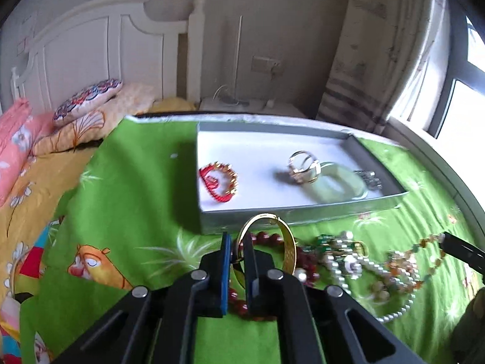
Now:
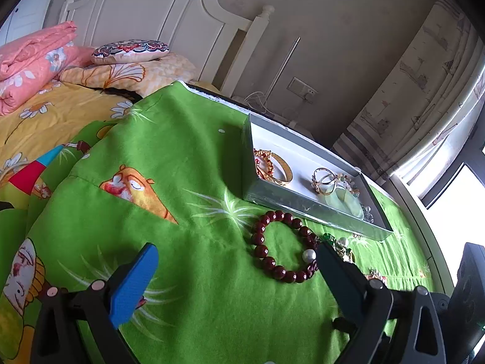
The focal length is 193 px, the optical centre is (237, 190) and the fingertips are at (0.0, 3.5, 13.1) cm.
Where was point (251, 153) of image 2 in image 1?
[197, 176]
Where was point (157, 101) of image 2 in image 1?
[105, 151]
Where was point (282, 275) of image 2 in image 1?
[262, 315]
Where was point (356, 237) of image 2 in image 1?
[364, 217]
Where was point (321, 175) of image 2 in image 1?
[299, 161]
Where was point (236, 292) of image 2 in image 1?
[209, 347]
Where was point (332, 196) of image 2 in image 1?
[320, 181]
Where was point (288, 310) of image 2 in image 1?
[277, 349]
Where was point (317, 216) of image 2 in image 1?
[303, 219]
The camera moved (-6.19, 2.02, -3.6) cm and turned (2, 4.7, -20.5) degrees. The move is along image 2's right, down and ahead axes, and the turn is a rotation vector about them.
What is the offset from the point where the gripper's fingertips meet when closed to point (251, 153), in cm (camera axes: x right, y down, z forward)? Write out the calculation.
In image 1: (197, 176)
Lens distortion: small
Without the rotation = (197, 176) rotated by (-2, -4.7, 20.5) degrees = (187, 166)
Shift in x = 187 - 251 = -64 px
Pixels from centre = 187 - 237 = -50 px
Depth = (focal length * move right - pixels from centre * move ahead) / shift = (193 * (-6.19) - (-50) * (-3.6)) / (-64) = (-1194.67 - 180) / (-64) = -1374.67 / (-64) = 21.5 cm
Right of the camera = (x - centre x) * depth / focal length = (251 - 237) * 21.5 / 193 = 1.6 cm
Down from the camera = (y - centre y) * depth / focal length = (153 - 190) * 21.5 / 193 = -4.1 cm
From the fingertips = (right, down, depth) - fingertips = (1.6, -4.1, 21.5) - (0.0, 3.5, 13.1) = (1.6, -7.6, 8.4) cm
If I closed now, would that point be between the fingertips? no
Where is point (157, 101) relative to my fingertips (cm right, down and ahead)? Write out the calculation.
In image 1: (105, 151)
Lens distortion: too large to triangulate
Depth by eye ≈ 26.0 cm
Right of the camera ≈ -12.5 cm
Down from the camera ≈ -14.0 cm
From the fingertips = (right, down, depth) - fingertips = (-12.5, -14.0, 26.0) - (0.0, 3.5, 13.1) = (-12.5, -17.5, 12.9) cm
If I closed now, would that point be between the fingertips? no
